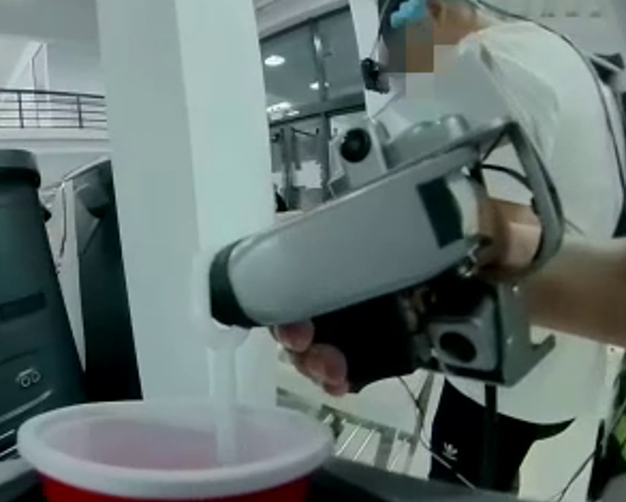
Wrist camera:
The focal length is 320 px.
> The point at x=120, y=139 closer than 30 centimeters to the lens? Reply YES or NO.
NO.
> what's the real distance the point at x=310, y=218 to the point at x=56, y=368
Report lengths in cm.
74.6 centimeters.
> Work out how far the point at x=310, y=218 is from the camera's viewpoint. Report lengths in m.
0.086 meters.
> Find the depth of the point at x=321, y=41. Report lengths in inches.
197.3 inches.
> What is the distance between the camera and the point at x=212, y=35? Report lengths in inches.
18.7 inches.
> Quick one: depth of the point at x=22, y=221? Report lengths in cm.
47.1 centimeters.
